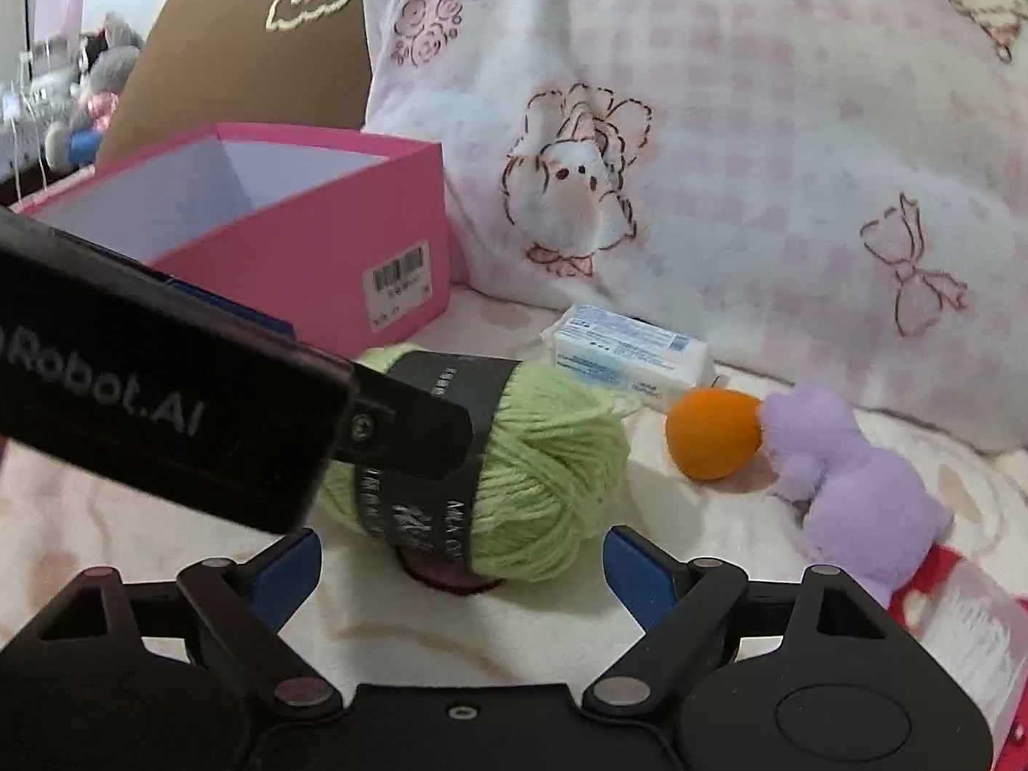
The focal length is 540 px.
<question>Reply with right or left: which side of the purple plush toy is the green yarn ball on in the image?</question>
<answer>left</answer>
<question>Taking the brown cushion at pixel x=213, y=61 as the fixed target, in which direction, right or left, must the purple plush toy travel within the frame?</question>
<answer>left</answer>
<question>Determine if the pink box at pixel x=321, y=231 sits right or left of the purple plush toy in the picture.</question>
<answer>left</answer>
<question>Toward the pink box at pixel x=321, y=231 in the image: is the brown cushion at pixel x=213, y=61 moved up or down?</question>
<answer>down</answer>
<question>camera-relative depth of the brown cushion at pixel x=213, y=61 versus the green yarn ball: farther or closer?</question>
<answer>farther</answer>
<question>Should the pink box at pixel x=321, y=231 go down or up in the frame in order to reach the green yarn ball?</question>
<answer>down</answer>
